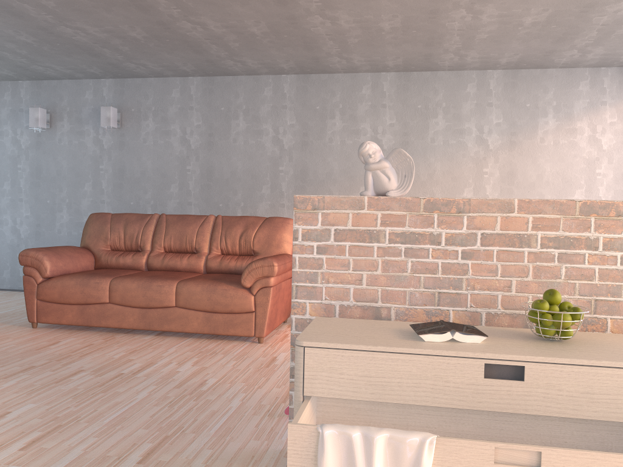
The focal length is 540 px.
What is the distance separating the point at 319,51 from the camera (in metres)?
4.91

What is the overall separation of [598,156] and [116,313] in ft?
15.2

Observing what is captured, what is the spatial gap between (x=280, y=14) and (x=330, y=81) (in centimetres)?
170

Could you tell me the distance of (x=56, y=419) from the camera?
99.3 inches

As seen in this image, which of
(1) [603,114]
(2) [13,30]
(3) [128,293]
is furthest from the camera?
(1) [603,114]

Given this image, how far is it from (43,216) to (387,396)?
585cm

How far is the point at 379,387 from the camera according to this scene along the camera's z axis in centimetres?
154

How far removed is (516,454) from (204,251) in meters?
3.86

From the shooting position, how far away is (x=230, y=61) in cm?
530

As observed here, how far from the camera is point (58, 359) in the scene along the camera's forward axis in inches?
139

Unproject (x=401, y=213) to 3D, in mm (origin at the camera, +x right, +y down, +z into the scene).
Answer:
(327, -74, 1966)

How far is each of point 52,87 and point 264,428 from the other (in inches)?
210

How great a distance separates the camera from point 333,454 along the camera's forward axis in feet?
4.40

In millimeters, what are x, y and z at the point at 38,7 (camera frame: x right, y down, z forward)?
(-2023, -1672, 3991)

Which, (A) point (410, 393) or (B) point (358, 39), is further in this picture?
(B) point (358, 39)

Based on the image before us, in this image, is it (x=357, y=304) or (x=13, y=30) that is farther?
(x=13, y=30)

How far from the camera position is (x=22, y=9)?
13.2 ft

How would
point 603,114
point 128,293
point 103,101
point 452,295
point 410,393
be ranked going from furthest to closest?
1. point 103,101
2. point 603,114
3. point 128,293
4. point 452,295
5. point 410,393

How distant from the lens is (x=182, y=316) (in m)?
4.17

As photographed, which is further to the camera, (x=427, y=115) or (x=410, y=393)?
(x=427, y=115)

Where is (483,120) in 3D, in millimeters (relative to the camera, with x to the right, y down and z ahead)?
(1720, -1129, 5398)

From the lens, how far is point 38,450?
2.19 m

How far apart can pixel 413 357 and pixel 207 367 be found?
2182 millimetres
